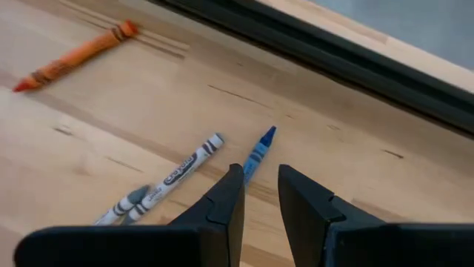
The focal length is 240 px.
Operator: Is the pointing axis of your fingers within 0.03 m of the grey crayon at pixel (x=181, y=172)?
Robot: Nope
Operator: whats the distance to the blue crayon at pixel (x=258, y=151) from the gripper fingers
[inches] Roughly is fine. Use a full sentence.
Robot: The distance separating the blue crayon at pixel (x=258, y=151) from the fingertips is 2 in.
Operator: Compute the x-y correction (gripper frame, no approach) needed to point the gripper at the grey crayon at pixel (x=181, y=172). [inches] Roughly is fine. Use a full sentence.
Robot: To center the grey crayon at pixel (x=181, y=172) on the tool axis, the gripper moves 2 in left and 1 in down.
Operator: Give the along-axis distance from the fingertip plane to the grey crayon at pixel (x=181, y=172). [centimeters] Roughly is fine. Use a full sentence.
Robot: Measured along the approach axis, the fingertips are short of the grey crayon at pixel (x=181, y=172) by 5 cm.
